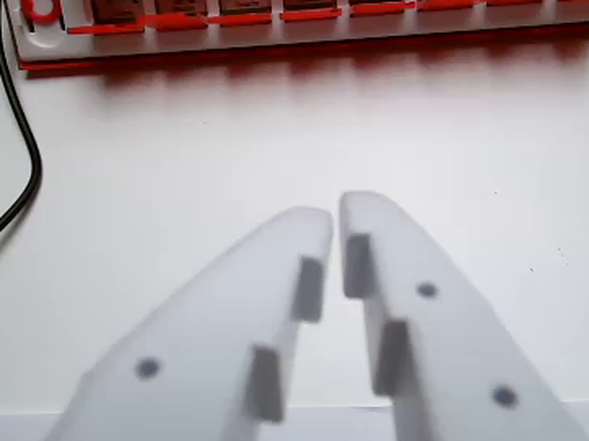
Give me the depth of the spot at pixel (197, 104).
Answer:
about 0.269 metres
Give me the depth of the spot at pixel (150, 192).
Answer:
about 0.253 metres
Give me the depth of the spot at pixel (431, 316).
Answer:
about 0.077 metres
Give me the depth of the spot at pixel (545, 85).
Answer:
about 0.261 metres
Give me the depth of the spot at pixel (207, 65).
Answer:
about 0.278 metres
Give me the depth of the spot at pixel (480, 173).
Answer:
about 0.246 metres
